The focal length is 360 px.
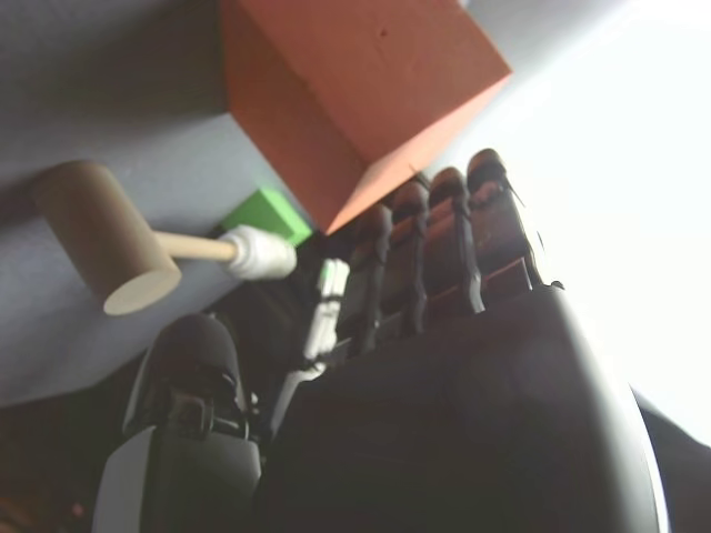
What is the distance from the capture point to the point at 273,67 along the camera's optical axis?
6.52 inches

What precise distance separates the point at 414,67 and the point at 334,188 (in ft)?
0.223

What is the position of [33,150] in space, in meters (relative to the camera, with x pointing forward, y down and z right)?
(0.163, -0.061, -0.158)

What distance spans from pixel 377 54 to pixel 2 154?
169mm

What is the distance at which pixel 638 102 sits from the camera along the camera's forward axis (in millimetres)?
450

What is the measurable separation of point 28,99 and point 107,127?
43 millimetres

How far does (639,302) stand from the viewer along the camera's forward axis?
0.599 meters

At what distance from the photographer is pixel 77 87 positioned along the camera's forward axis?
0.152 meters

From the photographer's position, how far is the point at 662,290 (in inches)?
22.49

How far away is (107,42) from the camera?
0.473 feet

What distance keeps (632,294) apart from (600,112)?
29.8 cm

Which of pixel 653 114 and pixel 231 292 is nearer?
pixel 653 114

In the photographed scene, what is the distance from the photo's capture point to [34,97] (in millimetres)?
142

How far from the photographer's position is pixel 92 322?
0.415m

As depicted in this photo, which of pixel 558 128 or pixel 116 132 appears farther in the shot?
pixel 558 128

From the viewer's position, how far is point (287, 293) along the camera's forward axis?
35.24 inches

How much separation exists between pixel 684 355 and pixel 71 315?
873 mm

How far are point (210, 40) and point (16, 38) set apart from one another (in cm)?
8.4

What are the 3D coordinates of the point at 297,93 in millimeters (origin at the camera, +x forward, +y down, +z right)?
(164, -85, -37)

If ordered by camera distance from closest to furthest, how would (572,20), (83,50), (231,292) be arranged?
1. (83,50)
2. (572,20)
3. (231,292)

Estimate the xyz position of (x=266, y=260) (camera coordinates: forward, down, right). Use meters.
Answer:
(0.342, -0.022, -0.107)

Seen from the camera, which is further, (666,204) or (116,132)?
(666,204)

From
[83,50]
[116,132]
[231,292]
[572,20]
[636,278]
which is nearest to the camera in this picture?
[83,50]
